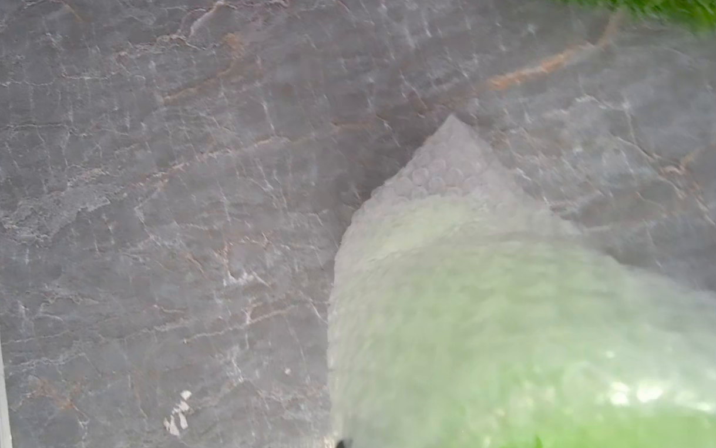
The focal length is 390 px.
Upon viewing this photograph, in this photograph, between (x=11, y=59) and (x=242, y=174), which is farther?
(x=11, y=59)

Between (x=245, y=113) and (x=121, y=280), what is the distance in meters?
0.159

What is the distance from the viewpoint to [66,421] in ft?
1.077

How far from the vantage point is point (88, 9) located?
30.8cm

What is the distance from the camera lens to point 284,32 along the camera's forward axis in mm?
290

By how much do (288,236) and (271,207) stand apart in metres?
0.023

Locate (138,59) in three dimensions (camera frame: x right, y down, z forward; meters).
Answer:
(-0.165, -0.115, 0.305)

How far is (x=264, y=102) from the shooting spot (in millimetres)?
294

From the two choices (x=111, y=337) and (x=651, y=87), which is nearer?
(x=651, y=87)

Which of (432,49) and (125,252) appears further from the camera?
(125,252)

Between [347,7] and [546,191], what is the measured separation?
0.183 metres

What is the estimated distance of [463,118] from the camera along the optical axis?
276mm

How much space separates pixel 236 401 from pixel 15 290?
0.204m

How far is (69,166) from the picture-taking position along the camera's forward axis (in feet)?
1.037

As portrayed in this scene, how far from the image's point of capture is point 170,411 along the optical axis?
315 mm

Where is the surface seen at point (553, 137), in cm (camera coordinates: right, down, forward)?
(13.3, -5.4, 26.9)

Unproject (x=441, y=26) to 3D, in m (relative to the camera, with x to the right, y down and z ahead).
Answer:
(0.058, -0.126, 0.275)

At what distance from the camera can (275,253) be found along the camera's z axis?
298 mm

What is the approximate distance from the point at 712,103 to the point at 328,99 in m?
0.253

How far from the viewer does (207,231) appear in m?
0.304

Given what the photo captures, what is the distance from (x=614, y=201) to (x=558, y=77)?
0.285ft
